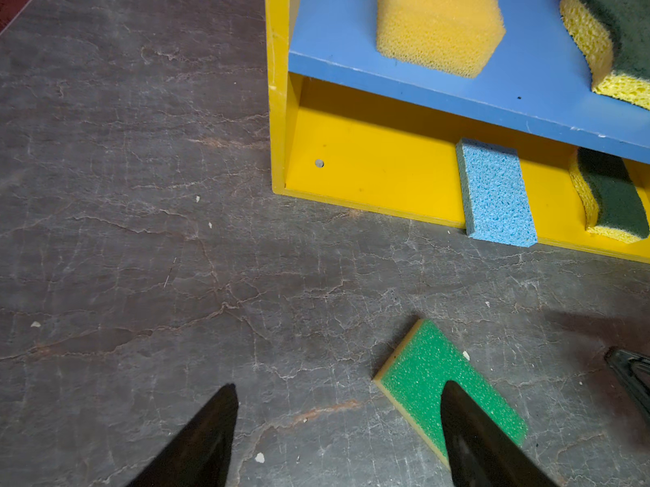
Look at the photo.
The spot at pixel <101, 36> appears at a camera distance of 323 mm.
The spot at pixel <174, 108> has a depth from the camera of 302 mm.
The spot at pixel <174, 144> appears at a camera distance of 286 mm.
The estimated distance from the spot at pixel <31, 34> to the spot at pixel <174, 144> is 199 mm.
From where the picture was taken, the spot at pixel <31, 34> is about 309 mm away.
